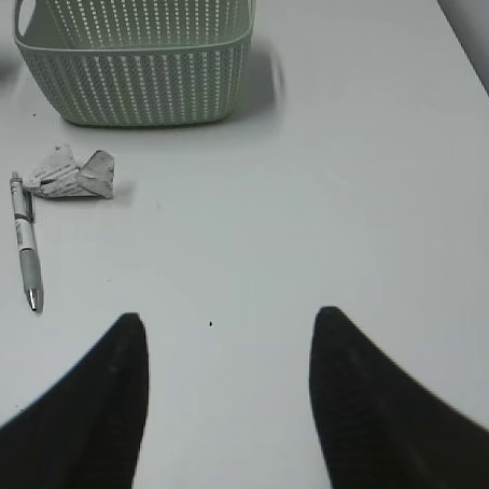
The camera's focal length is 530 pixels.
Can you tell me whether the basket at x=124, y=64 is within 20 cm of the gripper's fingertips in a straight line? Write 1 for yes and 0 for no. 0
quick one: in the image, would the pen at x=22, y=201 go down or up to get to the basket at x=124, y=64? Up
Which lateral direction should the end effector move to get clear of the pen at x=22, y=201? Right
